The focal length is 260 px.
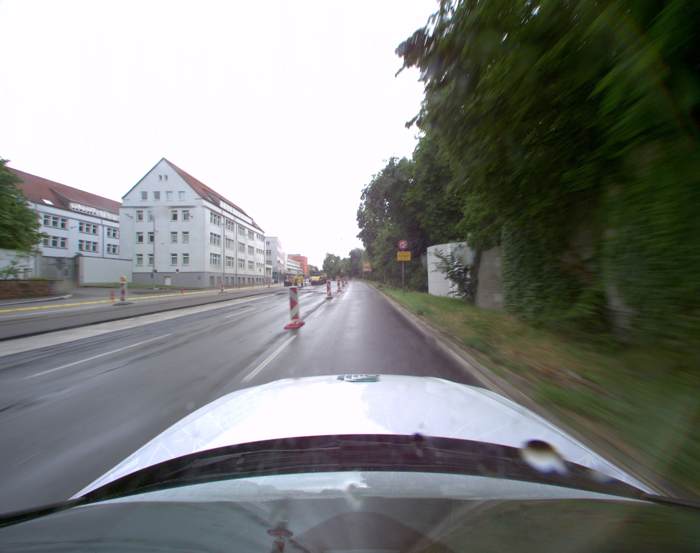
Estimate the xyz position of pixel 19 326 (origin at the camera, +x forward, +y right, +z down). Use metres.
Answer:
(8.17, -10.46, 1.59)

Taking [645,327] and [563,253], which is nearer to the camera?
[645,327]

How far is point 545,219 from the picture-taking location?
775 centimetres

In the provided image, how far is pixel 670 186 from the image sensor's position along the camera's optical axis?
13.1ft

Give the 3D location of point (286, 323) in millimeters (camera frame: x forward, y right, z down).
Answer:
(8628, -2240, 1576)

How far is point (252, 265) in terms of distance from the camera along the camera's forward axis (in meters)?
67.5

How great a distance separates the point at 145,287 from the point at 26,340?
1574 inches

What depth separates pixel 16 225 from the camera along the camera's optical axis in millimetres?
30255

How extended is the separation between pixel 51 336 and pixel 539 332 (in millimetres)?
12782

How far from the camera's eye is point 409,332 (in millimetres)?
7023

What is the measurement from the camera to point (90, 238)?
56.0 meters

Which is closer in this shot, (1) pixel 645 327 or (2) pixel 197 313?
(1) pixel 645 327

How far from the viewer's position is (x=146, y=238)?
45081 millimetres

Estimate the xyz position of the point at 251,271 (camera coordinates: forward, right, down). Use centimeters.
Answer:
(6621, -2607, -94)

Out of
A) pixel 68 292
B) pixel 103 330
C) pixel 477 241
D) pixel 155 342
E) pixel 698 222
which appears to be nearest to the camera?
pixel 698 222

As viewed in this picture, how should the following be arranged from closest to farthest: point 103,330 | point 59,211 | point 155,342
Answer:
point 155,342, point 103,330, point 59,211

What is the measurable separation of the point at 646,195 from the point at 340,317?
8.19 m

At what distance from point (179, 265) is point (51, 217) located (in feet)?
93.9

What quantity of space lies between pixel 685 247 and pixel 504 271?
226 inches

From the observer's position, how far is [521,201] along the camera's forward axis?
8.10 m

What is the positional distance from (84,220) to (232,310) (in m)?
67.2

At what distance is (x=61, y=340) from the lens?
6911 mm

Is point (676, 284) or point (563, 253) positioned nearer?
point (676, 284)
